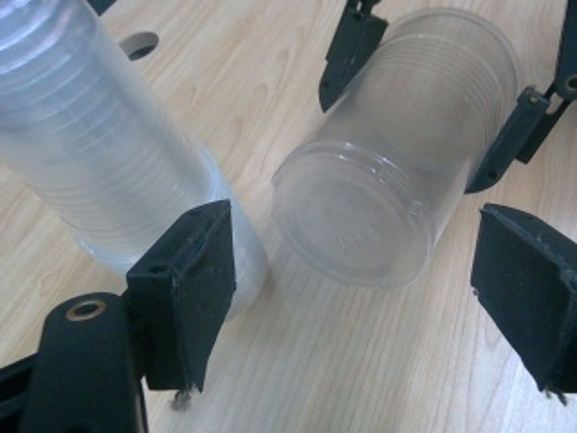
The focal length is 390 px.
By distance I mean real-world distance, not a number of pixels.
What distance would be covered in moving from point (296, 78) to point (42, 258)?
245 mm

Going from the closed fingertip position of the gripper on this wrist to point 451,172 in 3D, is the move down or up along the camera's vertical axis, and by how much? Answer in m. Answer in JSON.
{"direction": "up", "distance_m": 0.020}

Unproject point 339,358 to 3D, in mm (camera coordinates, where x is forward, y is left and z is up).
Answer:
(213, -29, -78)

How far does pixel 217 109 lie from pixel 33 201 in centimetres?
16.6

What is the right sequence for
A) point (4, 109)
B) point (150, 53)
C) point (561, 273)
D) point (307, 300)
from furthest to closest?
point (150, 53) > point (307, 300) > point (4, 109) > point (561, 273)

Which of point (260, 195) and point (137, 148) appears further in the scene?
point (260, 195)

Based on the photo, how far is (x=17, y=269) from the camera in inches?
11.58

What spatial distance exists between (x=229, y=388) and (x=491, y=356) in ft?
0.465

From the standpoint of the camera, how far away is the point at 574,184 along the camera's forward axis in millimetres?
236

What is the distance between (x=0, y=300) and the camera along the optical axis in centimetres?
28.3

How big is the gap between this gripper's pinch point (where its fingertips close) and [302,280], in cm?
13.5

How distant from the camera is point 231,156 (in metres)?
0.310

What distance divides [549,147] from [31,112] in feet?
0.944

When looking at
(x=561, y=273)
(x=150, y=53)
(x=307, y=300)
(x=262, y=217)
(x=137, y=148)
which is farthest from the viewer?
(x=150, y=53)

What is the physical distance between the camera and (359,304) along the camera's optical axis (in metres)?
0.226

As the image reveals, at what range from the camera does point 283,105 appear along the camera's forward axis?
0.329 m

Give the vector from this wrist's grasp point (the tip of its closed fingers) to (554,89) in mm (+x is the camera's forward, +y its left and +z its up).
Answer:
(3, -64, 46)

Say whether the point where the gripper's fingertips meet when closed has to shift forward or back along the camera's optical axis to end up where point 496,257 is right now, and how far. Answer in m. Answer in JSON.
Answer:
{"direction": "back", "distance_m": 0.022}

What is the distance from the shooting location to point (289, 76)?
1.139ft

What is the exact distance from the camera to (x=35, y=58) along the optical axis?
10.7 centimetres

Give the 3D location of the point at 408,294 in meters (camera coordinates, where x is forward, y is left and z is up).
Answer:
(0.223, -0.070, -0.046)

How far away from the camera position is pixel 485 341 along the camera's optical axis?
0.201 metres

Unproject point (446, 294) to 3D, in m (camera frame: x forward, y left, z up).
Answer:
(0.218, -0.091, -0.045)

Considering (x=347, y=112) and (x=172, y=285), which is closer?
(x=172, y=285)

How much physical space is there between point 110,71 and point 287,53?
26.8cm

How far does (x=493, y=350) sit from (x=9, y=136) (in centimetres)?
22.6

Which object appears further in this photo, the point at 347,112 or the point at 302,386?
the point at 302,386
